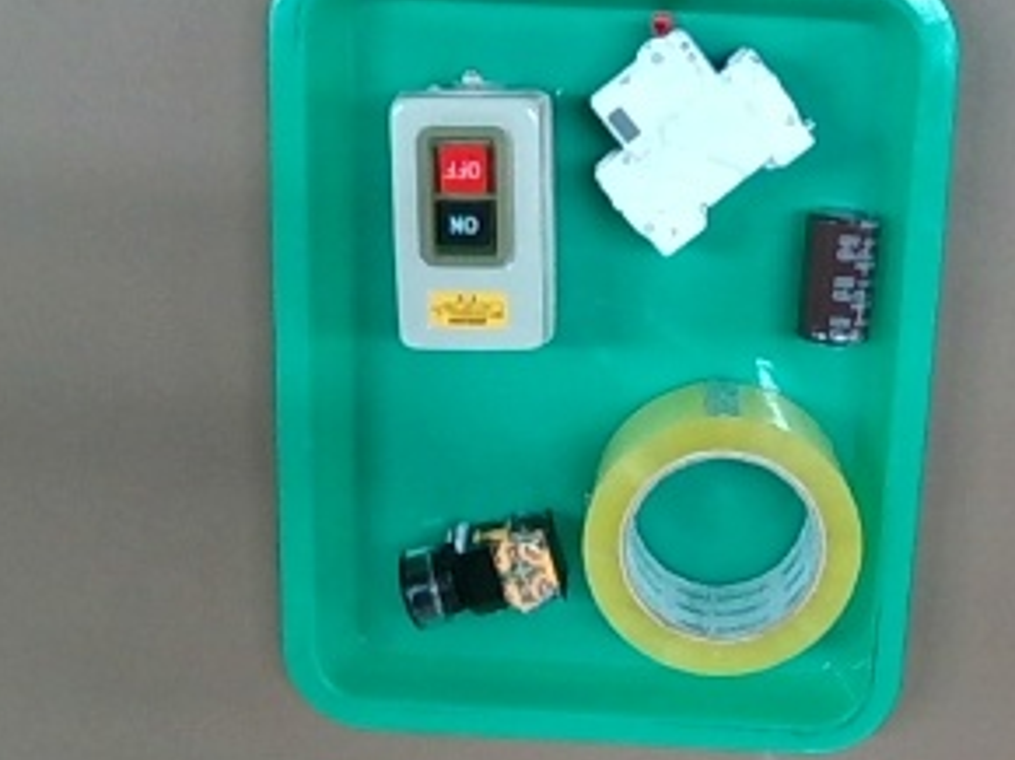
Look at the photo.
> To grasp the tape seen at (747, 625), what opening width is needed?
108 mm
> What's the distance from my viewpoint to the tape seen at (747, 625)?
554 mm
